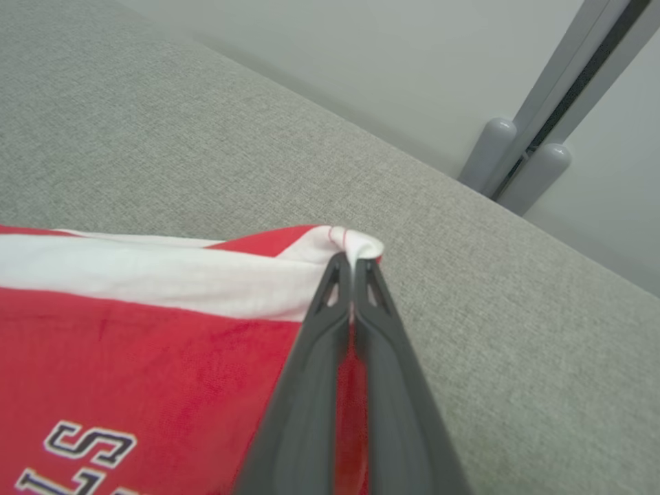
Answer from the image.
Could you estimate how far the garment at pixel column 123, row 331 is from the camera?
4.9 inches

Could you estimate how far the spot at column 75, row 333 is from the camera?
4.9 inches

Could you estimate how far the spot at column 140, row 119 is from the camera?
8.0 inches

Could you estimate how far the spot at column 284, row 208 is from the camera?
6.9 inches

Could you estimate how far the spot at column 82, row 163 is from the camera?
7.1 inches

